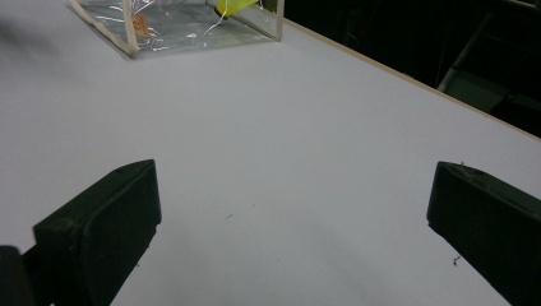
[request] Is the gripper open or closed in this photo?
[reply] The gripper is open, with a wide gap between its two fingers.
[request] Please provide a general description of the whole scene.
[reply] The photo shows a mostly bare, pale work surface with a few tiny dark specks on it, viewed between two dark gripper fingers. At the top, a transparent plastic item with light-coloured edging lies partly out of frame, with something yellow-green and a small brownish piece visible at it. Beyond the edge of the surface at the upper right, the background is dark.
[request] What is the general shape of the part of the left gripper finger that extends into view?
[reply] Blocky, with an angled top
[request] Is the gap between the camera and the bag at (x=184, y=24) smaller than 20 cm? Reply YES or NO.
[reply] NO
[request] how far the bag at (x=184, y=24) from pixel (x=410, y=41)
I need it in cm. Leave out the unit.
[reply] 155.6
